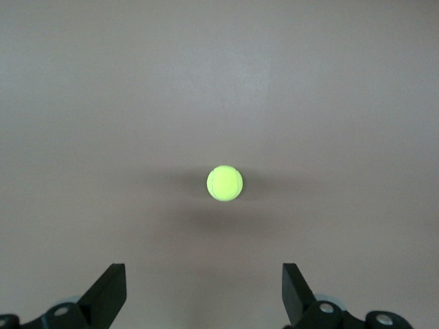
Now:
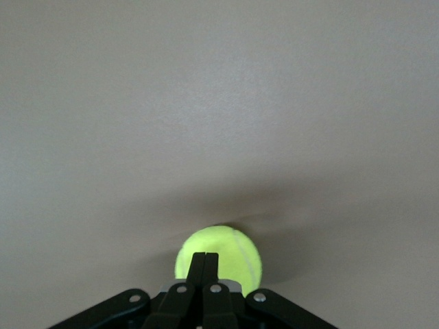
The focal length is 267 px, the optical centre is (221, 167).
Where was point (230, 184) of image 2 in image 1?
[240, 150]
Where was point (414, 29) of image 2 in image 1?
[339, 111]
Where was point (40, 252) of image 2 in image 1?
[145, 154]
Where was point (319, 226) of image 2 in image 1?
[272, 181]
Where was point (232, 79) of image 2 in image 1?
[256, 106]
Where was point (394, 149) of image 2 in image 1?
[314, 158]
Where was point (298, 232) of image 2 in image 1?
[262, 180]
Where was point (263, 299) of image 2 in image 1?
on the gripper
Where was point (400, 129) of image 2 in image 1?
[319, 151]
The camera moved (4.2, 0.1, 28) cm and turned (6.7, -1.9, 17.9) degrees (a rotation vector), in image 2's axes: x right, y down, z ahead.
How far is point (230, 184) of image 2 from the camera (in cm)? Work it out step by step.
In image 1: (240, 150)
Lens distortion: small
With the camera's turn undone = (240, 150) rotated by (-6.7, 1.9, -17.9) degrees = (247, 174)
Parallax in x = 247 - 230 = 17 px
Pixels from centre = 247 - 221 = 26 px
Depth = (focal length × move right - pixels from centre × move ahead) / parallax = (267 × 4.2 - 26 × 28) / 17 = (1121.4 - 728) / 17 = 393.4 / 17 = 23.1 cm
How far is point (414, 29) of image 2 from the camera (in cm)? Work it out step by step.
In image 1: (339, 111)
Lens distortion: small
With the camera's turn undone = (339, 111) rotated by (-6.7, 1.9, -17.9) degrees = (328, 108)
Parallax in x = 328 - 414 = -86 px
Pixels from centre = 328 - 221 = 107 px
Depth = (focal length × move right - pixels from centre × move ahead) / parallax = (267 × 4.2 - 107 × 28) / (-86) = (1121.4 - 2996) / (-86) = -1874.6 / (-86) = 21.8 cm
